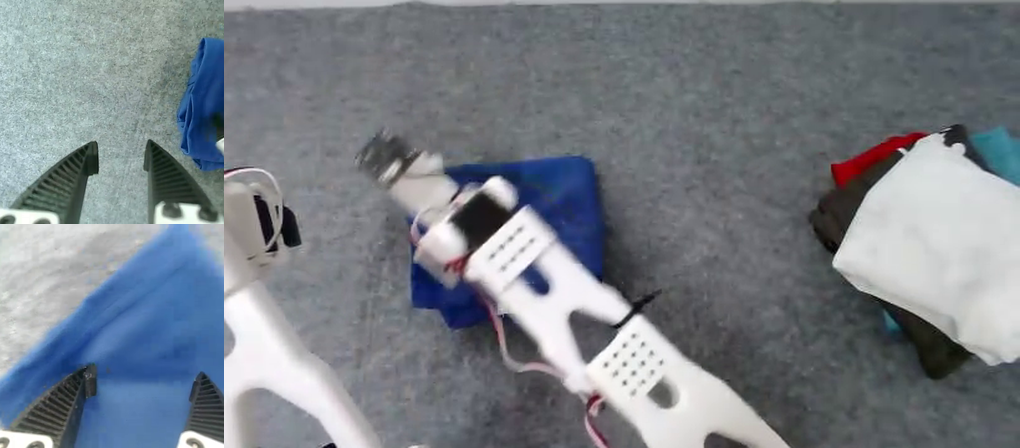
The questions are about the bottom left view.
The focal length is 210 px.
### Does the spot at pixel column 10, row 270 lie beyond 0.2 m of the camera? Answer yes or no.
no

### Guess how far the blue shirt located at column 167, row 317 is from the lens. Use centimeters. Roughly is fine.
14 cm

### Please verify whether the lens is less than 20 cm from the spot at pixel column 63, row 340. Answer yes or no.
yes

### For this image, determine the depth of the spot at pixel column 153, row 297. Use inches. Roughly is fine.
5 in

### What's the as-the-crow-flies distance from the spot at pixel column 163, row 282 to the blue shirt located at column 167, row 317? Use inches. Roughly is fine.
1 in

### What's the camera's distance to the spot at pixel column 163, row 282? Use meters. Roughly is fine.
0.14 m

